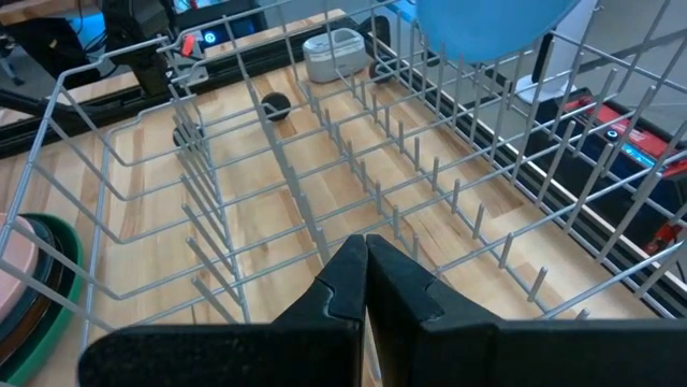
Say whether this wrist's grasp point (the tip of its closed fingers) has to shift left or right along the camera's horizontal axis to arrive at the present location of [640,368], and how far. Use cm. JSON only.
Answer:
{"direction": "right", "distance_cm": 2.1}

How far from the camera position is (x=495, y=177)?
390 mm

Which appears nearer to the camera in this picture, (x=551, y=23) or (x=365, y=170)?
(x=551, y=23)

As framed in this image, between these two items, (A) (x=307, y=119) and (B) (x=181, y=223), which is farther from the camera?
(A) (x=307, y=119)

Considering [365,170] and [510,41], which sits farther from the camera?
[365,170]

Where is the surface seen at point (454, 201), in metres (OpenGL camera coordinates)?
(0.118, -0.010, -0.366)

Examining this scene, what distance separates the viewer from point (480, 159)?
1.349ft

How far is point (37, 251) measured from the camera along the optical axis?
343 millimetres

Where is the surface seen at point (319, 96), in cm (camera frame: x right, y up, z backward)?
(-3.5, 15.2, -55.7)

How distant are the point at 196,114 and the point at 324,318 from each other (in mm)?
579

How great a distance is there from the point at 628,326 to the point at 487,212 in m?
0.347

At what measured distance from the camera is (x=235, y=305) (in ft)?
1.084

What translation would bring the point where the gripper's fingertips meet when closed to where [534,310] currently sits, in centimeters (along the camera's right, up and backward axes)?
(14.9, -7.9, -17.9)

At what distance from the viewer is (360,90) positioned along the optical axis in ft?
1.817

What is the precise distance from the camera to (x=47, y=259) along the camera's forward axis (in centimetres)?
34.3

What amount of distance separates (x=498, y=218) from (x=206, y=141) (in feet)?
1.316

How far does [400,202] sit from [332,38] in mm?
334

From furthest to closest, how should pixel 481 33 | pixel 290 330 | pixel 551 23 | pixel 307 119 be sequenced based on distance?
pixel 307 119 → pixel 481 33 → pixel 551 23 → pixel 290 330

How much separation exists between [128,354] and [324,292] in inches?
1.52

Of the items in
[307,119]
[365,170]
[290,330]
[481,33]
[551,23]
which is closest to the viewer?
[290,330]

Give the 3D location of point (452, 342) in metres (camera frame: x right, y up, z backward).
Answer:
(0.014, -0.019, -0.045)

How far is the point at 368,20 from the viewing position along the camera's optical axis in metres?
0.644

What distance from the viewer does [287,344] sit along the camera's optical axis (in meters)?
0.035

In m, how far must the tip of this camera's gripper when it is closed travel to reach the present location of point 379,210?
0.272

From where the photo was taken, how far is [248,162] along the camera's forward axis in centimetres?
47.0

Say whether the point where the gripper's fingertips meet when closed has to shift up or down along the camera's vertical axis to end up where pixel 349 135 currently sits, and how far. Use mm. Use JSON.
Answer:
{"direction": "up", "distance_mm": 95}
